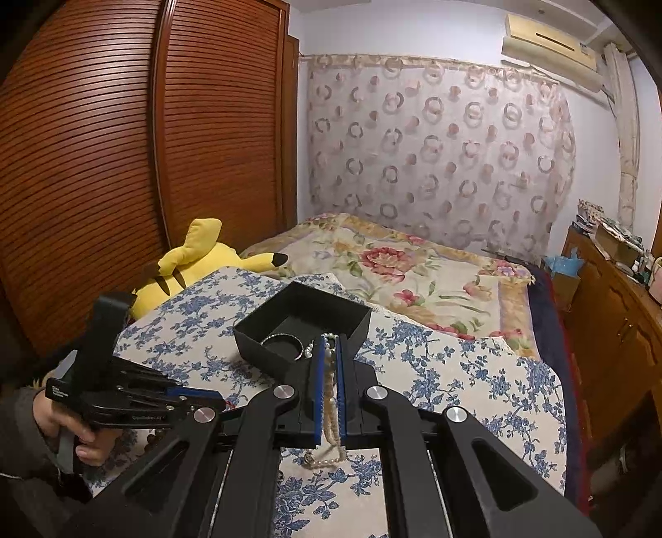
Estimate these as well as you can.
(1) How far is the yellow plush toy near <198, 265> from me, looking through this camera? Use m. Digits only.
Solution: 0.696
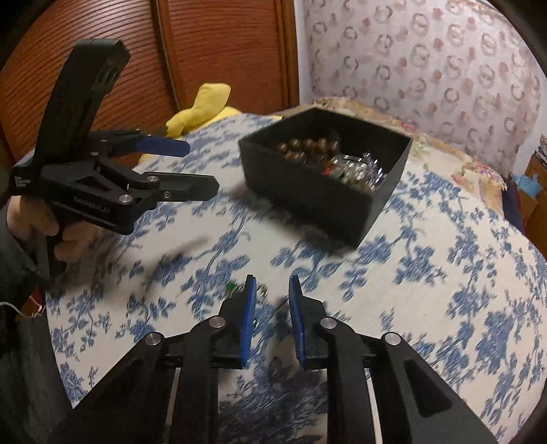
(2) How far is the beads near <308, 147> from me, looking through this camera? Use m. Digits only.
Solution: 0.197
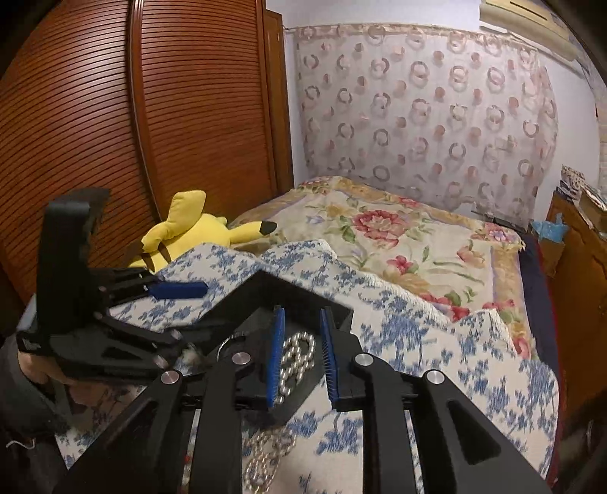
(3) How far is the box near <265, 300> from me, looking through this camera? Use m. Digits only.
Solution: 0.301
